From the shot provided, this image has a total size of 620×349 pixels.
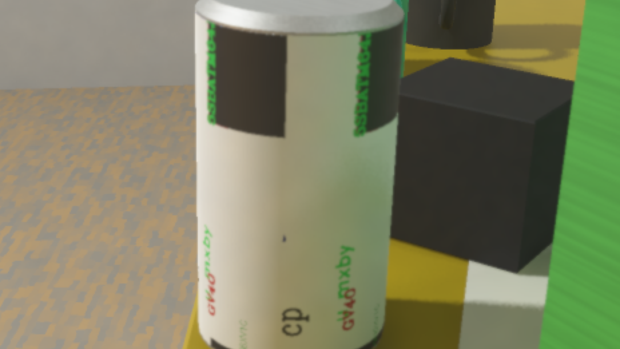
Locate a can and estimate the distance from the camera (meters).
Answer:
(294,170), 0.325 meters

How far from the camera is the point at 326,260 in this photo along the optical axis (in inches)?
13.29

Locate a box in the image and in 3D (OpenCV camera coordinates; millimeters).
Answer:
(480, 161), at (68, -5, 426)

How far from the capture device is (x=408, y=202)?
0.451 m

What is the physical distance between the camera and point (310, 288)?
1.115ft

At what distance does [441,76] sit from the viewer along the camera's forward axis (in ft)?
1.520

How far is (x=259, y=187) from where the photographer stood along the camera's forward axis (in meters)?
0.329

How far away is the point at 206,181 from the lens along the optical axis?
344 millimetres
